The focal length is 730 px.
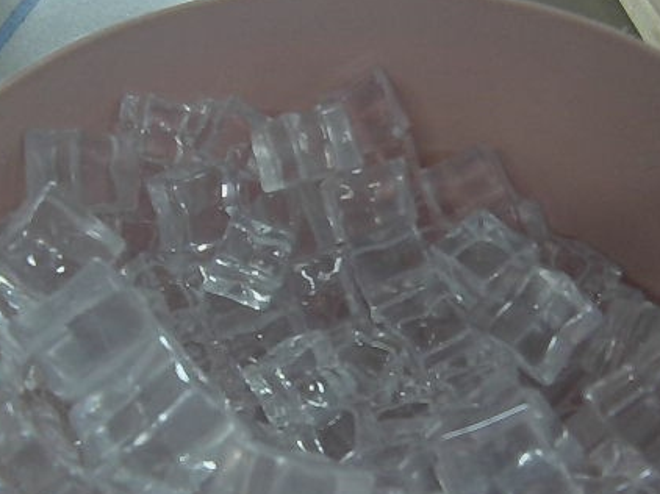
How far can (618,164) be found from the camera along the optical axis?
21.0 cm

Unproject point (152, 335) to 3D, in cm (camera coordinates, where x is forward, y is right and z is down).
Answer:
(14.5, -3.6, 1.8)

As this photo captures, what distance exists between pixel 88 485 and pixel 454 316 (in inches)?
4.21

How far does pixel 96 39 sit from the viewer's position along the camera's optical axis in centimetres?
20.5

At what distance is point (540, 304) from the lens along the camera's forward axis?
0.615 feet

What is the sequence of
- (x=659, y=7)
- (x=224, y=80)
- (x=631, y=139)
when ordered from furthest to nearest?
(x=659, y=7) → (x=224, y=80) → (x=631, y=139)

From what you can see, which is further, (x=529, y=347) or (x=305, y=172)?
(x=305, y=172)

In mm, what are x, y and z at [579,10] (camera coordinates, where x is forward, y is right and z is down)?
(428, 143, -136)

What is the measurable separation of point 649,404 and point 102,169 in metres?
0.151

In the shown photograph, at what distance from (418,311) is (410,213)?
0.031 metres

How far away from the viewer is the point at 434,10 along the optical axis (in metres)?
0.225

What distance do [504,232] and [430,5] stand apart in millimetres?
74

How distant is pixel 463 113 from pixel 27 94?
5.02 inches

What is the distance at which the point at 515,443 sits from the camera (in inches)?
5.83

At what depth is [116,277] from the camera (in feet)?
0.495

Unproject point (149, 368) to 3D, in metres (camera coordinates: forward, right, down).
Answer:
(0.142, -0.036, 0.024)

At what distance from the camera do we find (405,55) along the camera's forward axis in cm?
23.0

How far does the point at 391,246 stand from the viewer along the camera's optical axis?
21.0 centimetres

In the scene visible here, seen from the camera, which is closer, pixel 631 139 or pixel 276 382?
pixel 276 382

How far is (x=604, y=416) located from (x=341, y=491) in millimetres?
68

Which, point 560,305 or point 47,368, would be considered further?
point 560,305

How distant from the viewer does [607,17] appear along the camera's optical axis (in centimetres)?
42.0

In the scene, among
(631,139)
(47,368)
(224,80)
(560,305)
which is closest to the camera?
(47,368)
